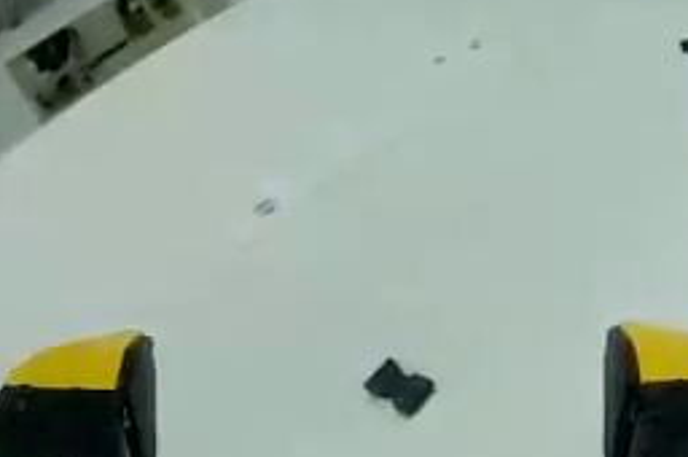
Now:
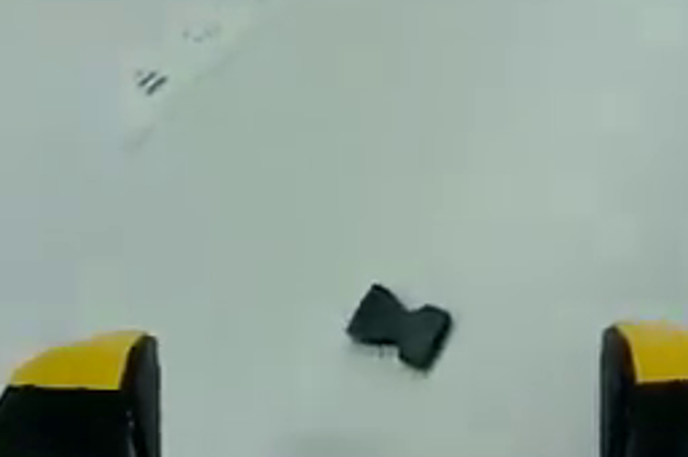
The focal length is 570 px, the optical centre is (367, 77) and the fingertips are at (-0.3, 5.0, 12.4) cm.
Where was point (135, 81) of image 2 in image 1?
[251, 206]
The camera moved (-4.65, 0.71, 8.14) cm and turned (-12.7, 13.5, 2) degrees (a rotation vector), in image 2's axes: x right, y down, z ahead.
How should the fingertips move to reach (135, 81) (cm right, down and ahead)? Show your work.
Same point in image 1: (251, 206)
Lens distortion: too large to triangulate
Depth ≈ 29.3 cm
Right of the camera ≈ -12.6 cm
Down from the camera ≈ 0.2 cm
Offset = (right, down, depth) − fingertips = (-12.6, 0.2, 29.3) − (-0.3, 5.0, 12.4) = (-12.3, -4.8, 16.9) cm
Between the fingers? no
